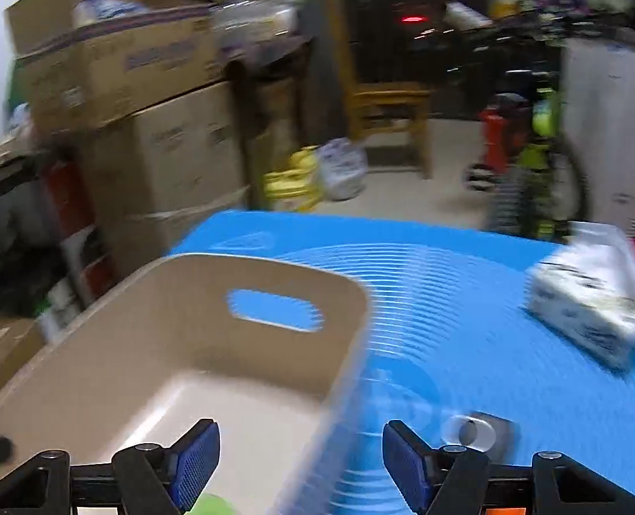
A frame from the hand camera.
Input: Depth order question: does pixel column 129, row 316 come after pixel column 210, row 497 going away from the camera? Write 1 for yes and 0 for no.
Output: 1
Input: Along the camera's optical axis, how much farther is pixel column 165, row 276 than pixel column 311, row 461? Roughly is fine. Spell it out.
Output: One hundred sixty-six millimetres.
Input: Judging from the image, how far is pixel column 24, row 106 from pixel column 129, row 316? Roughly is fine. Spell it out.
Output: One thousand seventy millimetres.
Input: Any idea how far pixel column 476, row 412 is from pixel column 165, row 276? Roughly is fine. Spell it out.
Output: Two hundred seventy-two millimetres.
Input: In this image, is pixel column 190, row 223 over 700 millimetres away from the camera? Write 1 for yes and 0 for no.
Output: 1
Input: As seen in the photo, which lies farther from the camera: pixel column 476, row 412 or pixel column 24, row 106?
Output: Pixel column 24, row 106.
